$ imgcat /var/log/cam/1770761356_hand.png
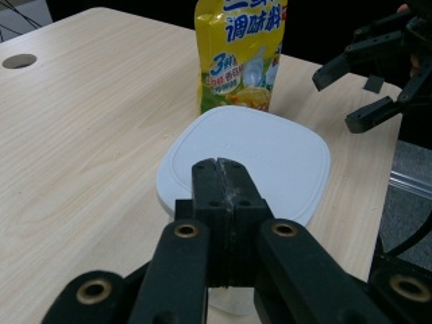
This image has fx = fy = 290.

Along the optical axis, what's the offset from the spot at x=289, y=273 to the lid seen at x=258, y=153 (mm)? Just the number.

83

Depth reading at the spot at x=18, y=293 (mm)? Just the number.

197

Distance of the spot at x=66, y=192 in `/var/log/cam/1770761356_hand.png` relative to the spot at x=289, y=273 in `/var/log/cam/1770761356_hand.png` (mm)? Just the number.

254

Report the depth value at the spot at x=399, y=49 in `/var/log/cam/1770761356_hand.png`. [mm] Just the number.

291

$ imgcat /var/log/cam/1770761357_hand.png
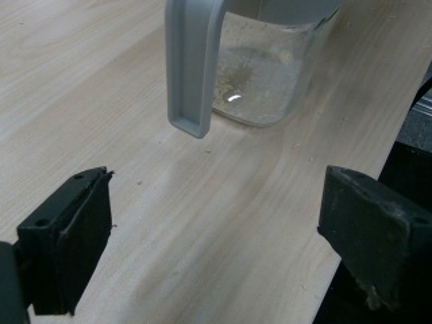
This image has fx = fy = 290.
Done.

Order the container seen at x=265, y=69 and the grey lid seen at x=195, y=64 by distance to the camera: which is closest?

grey lid

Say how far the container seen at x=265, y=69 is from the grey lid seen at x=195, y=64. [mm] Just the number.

47

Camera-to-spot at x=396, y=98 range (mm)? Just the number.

208

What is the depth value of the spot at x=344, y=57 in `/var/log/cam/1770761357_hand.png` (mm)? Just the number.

229

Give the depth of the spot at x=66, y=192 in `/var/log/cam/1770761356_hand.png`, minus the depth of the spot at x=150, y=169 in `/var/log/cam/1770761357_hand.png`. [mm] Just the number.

98

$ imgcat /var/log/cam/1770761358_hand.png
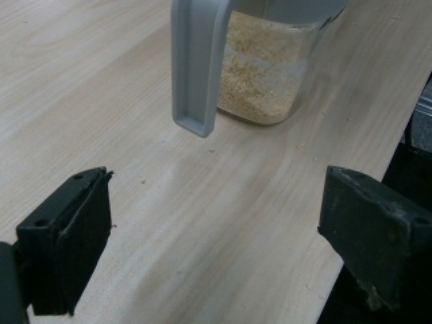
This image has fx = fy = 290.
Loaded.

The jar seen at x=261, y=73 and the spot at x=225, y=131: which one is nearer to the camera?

jar seen at x=261, y=73

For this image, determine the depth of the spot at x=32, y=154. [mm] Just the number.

163

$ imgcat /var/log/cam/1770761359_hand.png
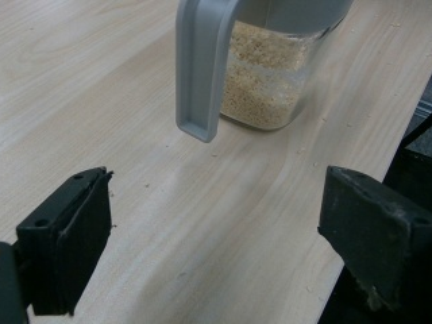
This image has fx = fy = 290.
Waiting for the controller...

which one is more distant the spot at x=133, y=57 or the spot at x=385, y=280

spot at x=133, y=57

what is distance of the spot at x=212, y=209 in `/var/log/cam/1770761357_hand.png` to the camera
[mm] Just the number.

153

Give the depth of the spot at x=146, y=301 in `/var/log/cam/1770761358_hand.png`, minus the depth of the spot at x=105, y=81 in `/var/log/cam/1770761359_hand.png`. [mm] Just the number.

-82

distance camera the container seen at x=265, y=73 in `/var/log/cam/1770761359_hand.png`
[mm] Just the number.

154

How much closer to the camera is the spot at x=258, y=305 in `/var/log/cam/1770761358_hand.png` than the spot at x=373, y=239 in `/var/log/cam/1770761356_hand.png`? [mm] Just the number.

128

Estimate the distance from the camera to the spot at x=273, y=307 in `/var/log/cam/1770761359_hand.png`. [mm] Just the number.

132

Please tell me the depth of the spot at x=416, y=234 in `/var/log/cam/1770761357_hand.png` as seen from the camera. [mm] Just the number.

66

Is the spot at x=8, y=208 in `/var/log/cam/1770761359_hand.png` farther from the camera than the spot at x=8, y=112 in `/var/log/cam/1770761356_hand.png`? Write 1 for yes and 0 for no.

0

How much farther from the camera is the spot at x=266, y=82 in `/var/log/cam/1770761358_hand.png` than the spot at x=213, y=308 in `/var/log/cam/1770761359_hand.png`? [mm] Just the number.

26

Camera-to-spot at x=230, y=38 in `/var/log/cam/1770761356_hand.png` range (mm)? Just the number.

253

